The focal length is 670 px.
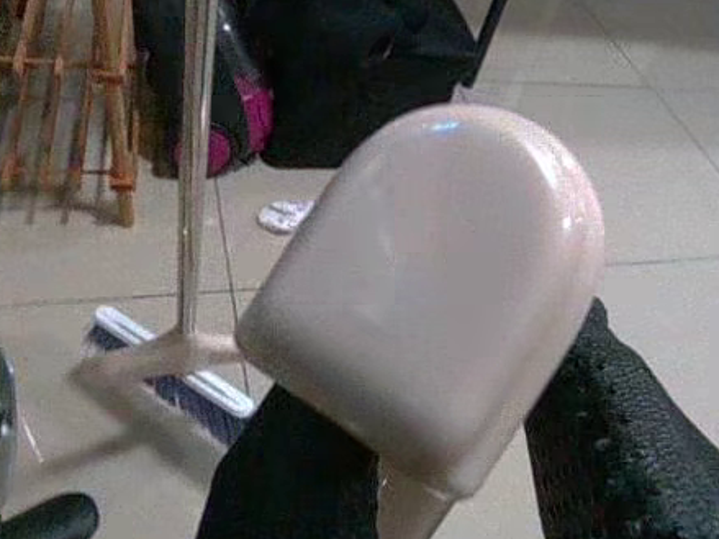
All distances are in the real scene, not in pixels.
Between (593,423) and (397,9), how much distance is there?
1063 millimetres

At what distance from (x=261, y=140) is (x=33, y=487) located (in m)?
0.626

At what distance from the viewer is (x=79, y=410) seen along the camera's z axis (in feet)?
2.669

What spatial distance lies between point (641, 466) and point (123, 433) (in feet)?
2.706

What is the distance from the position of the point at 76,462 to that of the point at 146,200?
0.427 metres

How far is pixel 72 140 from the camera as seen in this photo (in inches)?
44.27

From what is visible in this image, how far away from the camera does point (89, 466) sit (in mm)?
775

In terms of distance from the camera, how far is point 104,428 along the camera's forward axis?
0.804 meters

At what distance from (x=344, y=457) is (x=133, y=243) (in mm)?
975

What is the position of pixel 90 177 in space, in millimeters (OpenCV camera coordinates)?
(-419, -143, 1059)

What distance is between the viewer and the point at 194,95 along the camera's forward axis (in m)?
0.471

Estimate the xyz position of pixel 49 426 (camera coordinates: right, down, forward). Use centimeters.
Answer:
(-36.3, 18.6, 79.5)

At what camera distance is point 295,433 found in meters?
0.066

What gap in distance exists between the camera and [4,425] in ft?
1.517

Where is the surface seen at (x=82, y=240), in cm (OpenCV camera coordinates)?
(-39.6, -4.1, 97.1)

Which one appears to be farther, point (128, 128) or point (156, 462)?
point (128, 128)

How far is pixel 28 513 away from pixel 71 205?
0.472m

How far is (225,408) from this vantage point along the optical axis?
2.240 feet

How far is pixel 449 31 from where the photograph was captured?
1.084 m
